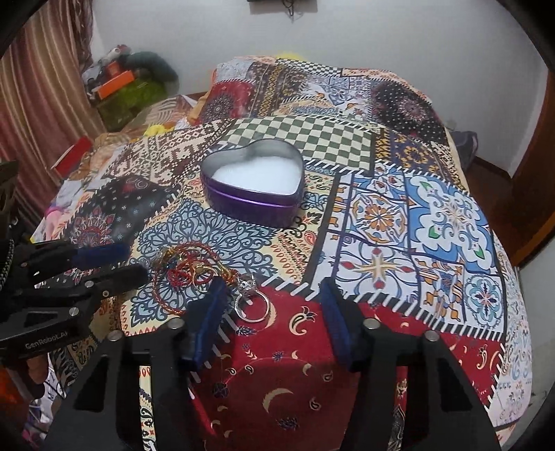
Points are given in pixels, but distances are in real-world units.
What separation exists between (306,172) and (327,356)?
0.193 metres

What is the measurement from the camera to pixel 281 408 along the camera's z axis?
71 millimetres

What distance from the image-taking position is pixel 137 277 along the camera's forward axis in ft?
0.438

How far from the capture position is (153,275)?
0.477ft

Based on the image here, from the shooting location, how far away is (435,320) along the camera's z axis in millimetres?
114

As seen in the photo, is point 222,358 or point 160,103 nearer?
point 222,358

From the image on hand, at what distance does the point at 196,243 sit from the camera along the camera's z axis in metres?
0.170

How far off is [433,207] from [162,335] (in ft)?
0.858

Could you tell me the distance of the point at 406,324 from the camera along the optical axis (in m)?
0.106

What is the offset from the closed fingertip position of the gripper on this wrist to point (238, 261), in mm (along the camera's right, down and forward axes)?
(-24, -13, 25)

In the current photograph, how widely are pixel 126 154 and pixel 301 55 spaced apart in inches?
50.59

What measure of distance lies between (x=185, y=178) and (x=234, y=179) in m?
0.082

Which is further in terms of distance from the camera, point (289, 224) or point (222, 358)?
point (289, 224)

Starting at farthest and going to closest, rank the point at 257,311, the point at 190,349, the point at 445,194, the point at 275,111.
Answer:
the point at 275,111, the point at 445,194, the point at 257,311, the point at 190,349

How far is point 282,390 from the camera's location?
0.257 feet

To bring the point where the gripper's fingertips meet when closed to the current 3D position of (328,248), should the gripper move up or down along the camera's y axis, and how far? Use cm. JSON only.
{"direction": "up", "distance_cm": 2.1}

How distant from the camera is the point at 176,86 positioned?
135.4cm

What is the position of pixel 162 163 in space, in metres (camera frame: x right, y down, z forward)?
(-0.160, -0.099, 0.281)

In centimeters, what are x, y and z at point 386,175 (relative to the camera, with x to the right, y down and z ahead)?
(14.0, -6.5, 22.5)

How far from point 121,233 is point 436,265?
0.316 metres

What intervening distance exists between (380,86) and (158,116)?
0.991 meters

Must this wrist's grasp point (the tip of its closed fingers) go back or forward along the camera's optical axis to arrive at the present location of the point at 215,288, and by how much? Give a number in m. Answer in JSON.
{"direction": "back", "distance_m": 0.024}

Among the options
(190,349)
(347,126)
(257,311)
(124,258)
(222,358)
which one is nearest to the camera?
(190,349)

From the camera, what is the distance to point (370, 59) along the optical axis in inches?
35.62

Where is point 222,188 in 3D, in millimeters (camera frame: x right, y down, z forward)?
(-39, -33, 171)

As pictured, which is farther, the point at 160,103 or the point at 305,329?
the point at 160,103

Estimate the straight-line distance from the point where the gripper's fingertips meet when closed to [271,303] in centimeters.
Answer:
0.9
